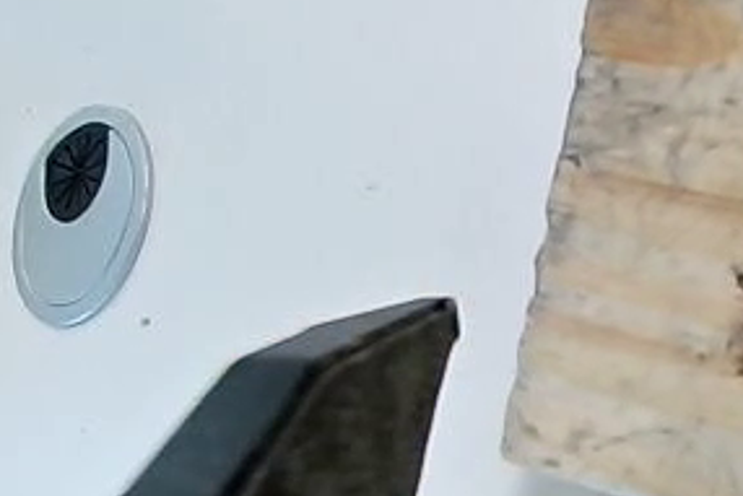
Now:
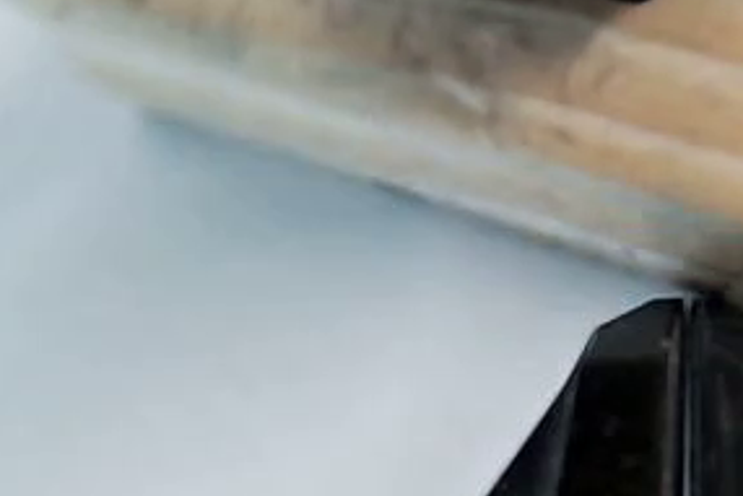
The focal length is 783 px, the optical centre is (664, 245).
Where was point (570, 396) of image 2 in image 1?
on the gripper
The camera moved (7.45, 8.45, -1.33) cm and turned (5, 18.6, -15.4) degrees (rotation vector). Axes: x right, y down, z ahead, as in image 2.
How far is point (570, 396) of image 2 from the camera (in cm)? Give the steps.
Match in image 1: it moves with the camera, so can't triangulate
Estimated depth ~ 7.1 cm
